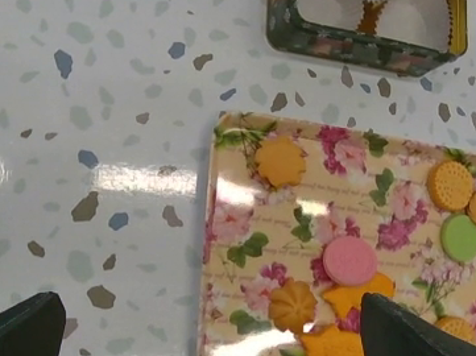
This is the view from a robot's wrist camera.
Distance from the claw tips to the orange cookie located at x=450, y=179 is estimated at 39.2 cm.
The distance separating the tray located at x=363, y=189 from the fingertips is 33.2 cm.
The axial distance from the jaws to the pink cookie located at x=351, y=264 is 17.2 cm.
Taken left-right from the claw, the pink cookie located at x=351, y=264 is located 10.3 cm right.
